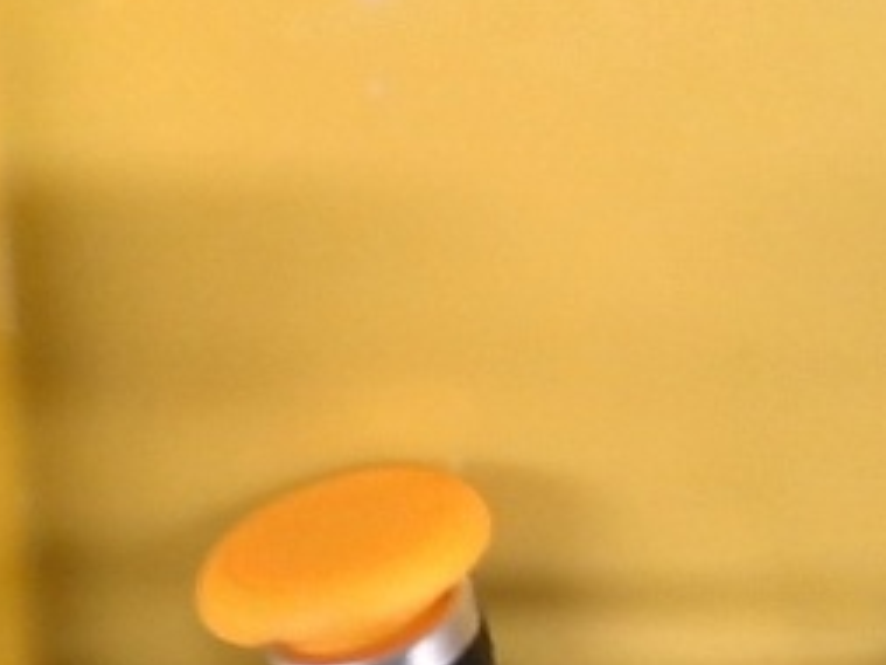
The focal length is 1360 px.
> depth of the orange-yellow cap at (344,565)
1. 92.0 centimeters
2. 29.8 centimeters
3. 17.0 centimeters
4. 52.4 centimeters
3
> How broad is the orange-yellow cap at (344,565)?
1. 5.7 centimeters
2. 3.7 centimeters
2
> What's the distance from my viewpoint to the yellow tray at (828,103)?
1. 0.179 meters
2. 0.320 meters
1
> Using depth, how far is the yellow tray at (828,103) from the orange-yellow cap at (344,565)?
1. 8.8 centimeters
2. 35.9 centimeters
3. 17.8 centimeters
1
